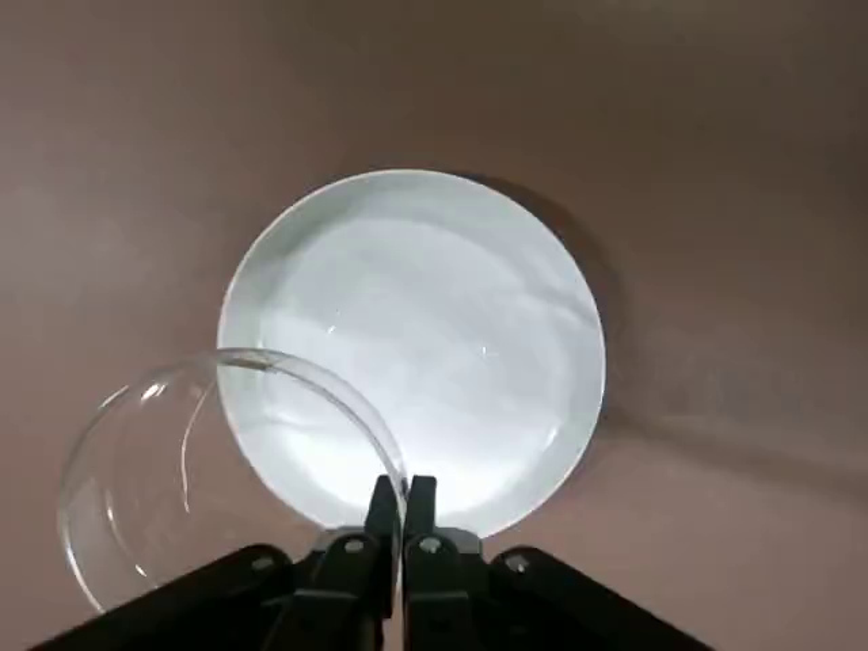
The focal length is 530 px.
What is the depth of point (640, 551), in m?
0.28
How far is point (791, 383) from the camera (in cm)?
25.1
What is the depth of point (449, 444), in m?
0.27
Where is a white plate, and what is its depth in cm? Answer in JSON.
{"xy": [411, 281], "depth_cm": 25.8}
